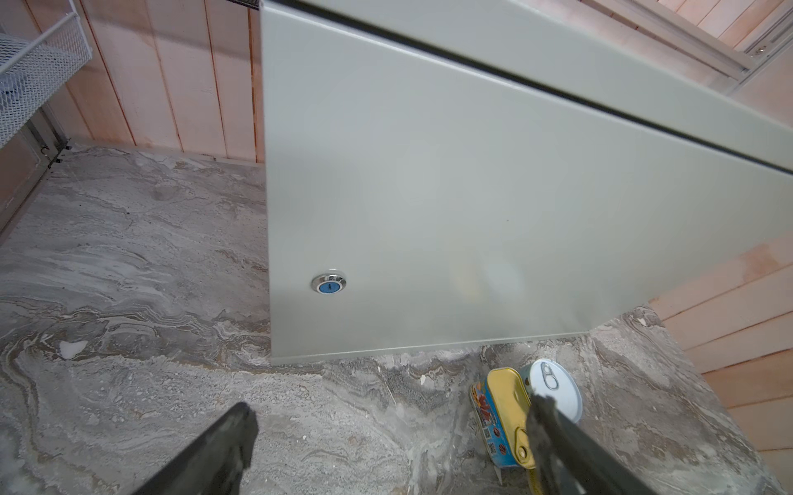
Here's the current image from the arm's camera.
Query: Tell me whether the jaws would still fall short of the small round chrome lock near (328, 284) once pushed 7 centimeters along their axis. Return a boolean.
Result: true
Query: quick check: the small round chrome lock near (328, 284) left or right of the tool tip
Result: left
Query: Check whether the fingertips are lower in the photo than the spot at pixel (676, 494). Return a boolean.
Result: false
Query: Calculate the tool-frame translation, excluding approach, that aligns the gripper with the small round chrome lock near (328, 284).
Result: left: 4.3 centimeters / down: 2.6 centimeters
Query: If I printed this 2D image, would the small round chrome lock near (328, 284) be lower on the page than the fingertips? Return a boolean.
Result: false
